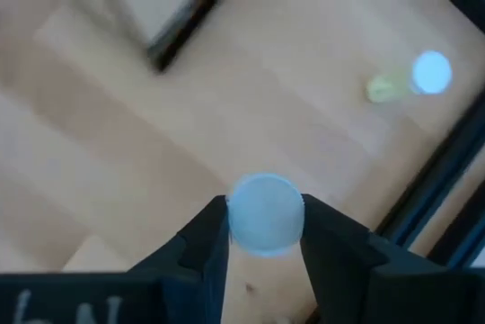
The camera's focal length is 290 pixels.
In the wrist camera view, aligning the jaws with the small yellowish medicine bottle takes a move of 4.5 inches to the right and 1.6 inches up.
